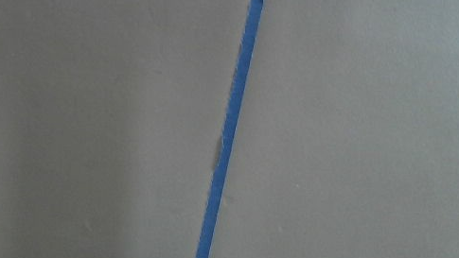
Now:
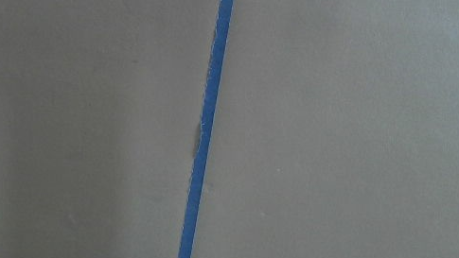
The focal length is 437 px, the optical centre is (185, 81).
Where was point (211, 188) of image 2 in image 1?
[230, 202]
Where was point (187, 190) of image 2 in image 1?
[206, 203]
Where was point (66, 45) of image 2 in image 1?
[91, 54]
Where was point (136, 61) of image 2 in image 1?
[160, 73]
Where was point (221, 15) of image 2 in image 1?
[248, 30]
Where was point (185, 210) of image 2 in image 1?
[202, 222]
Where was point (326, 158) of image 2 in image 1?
[346, 177]
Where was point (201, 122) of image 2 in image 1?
[222, 136]
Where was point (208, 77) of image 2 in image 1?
[232, 91]
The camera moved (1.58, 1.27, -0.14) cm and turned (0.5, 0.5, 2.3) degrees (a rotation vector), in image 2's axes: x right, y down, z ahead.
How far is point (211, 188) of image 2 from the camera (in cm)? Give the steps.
Same point in image 1: (230, 202)
Lens distortion: small
With the camera's turn undone = (230, 202) rotated by (-0.5, -0.5, -2.3) degrees = (231, 204)
Disparity in x = 231 - 211 = 20 px
Pixels from centre = 231 - 185 = 46 px
Depth = (focal length * move right - pixels from centre * move ahead) / disparity = (437 * 1.58 - 46 * (-0.14)) / 20 = (690.46 - (-6.44)) / 20 = 696.9 / 20 = 34.8 cm
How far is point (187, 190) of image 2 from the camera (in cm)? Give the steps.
Same point in image 1: (206, 203)
Lens distortion: small
With the camera's turn undone = (206, 203) rotated by (-0.5, -0.5, -2.3) degrees = (207, 206)
Disparity in x = 207 - 187 = 20 px
Pixels from centre = 207 - 185 = 22 px
Depth = (focal length * move right - pixels from centre * move ahead) / disparity = (437 * 1.58 - 22 * (-0.14)) / 20 = (690.46 - (-3.08)) / 20 = 693.54 / 20 = 34.7 cm
